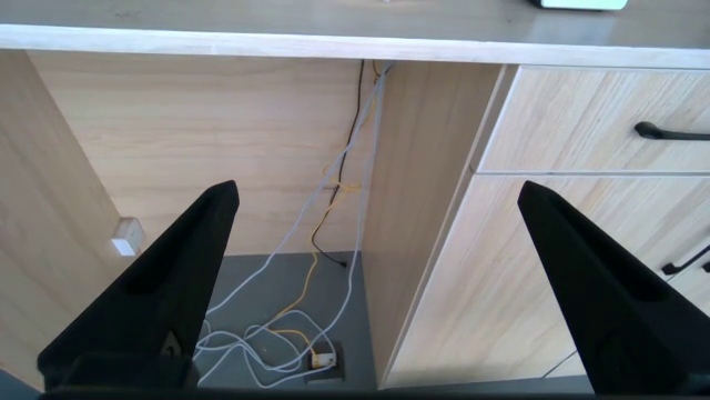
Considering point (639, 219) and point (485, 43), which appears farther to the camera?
point (639, 219)

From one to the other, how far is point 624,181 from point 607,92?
0.15 meters

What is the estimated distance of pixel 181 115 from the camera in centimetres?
87.2

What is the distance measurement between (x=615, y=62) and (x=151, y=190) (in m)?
1.07

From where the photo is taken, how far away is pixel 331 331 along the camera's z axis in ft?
3.69

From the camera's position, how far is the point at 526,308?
27.63 inches

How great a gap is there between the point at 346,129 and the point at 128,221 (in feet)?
2.30

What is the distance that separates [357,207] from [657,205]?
75.6 centimetres

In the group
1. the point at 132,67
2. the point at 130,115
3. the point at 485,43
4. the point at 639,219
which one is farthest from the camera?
the point at 130,115

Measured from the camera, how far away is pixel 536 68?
0.34 metres

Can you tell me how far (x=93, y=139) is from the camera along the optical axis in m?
0.90

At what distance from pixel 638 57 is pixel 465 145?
0.580 feet

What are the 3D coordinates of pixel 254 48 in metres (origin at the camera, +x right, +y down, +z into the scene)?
(-0.086, -0.136, 0.304)

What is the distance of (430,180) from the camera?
560 mm

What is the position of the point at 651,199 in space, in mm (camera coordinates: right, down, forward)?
(394, -19, 503)

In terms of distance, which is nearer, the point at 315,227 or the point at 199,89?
the point at 199,89

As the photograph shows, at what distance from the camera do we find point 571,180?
460 millimetres

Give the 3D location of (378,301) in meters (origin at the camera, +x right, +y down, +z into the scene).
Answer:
(0.054, 0.234, 0.982)

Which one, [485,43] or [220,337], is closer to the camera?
[485,43]

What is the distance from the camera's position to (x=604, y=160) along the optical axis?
440 mm

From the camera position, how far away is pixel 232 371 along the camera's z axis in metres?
1.05

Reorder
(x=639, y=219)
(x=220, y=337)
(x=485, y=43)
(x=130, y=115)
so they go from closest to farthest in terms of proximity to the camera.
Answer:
(x=485, y=43), (x=639, y=219), (x=130, y=115), (x=220, y=337)

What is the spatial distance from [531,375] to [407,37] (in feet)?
3.19
